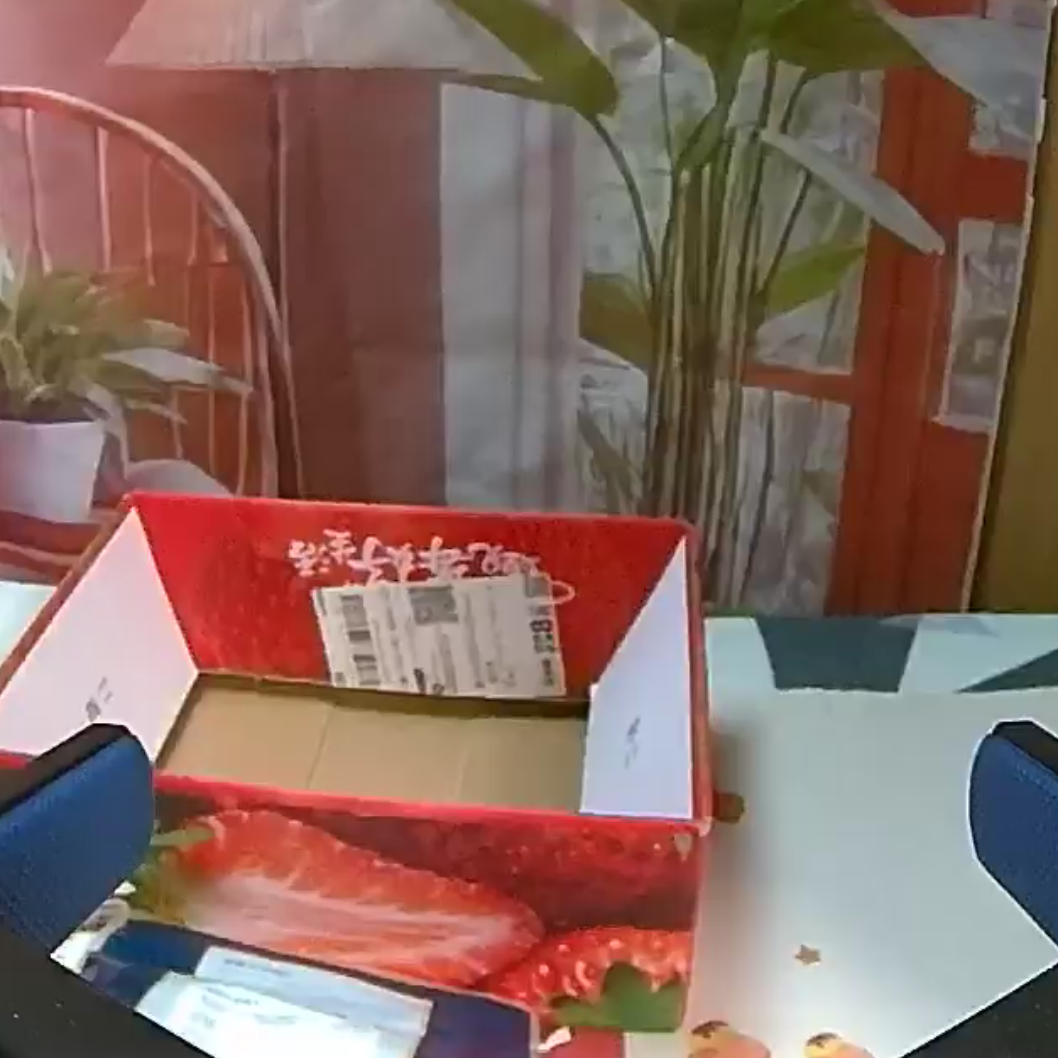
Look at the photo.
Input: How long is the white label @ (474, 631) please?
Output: approximately 12.9cm
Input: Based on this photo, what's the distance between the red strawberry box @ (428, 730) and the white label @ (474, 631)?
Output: approximately 6.3cm
